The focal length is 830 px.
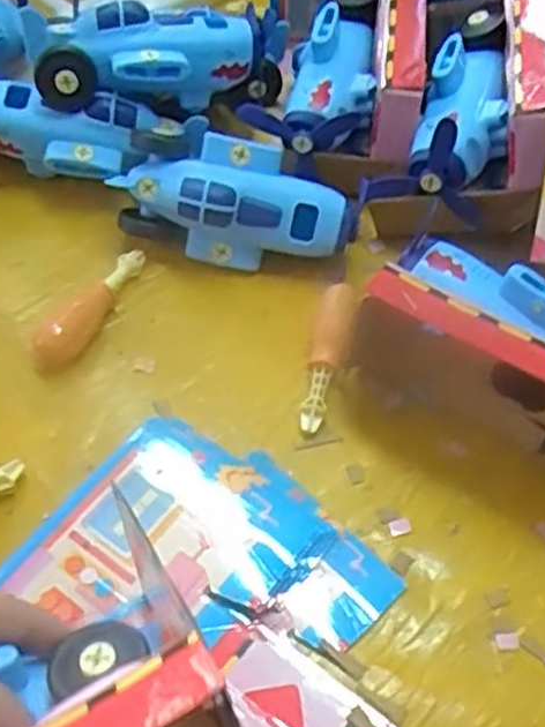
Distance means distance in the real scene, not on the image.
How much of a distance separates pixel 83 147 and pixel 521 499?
13.26 inches

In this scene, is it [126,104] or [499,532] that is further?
[126,104]

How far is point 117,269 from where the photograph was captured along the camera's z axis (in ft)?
1.659

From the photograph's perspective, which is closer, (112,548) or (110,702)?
(110,702)

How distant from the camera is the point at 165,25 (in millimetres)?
526

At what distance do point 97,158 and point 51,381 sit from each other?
0.151 m

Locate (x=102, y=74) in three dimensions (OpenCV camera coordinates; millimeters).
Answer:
(-104, -177, 512)

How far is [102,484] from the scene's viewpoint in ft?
1.402

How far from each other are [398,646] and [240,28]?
15.04 inches

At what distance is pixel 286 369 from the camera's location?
47.9 cm

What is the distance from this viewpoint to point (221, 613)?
0.391 metres

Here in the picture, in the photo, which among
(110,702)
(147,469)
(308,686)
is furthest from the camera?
(147,469)

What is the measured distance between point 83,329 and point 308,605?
0.205m

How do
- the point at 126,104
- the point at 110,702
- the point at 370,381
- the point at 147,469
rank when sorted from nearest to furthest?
1. the point at 110,702
2. the point at 147,469
3. the point at 370,381
4. the point at 126,104

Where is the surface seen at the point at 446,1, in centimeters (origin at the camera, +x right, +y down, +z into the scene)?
(11.5, -23.9, 55.3)

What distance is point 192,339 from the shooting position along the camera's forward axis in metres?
0.497

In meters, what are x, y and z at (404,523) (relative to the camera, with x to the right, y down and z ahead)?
(0.070, 0.085, 0.434)

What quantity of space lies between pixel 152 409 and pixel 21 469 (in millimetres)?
80

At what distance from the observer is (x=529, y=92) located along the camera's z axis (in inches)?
17.82

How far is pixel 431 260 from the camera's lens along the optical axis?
0.451 metres

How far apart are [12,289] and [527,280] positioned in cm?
30.6

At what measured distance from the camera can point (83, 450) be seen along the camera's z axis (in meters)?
0.456

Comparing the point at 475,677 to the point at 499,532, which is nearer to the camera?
the point at 475,677
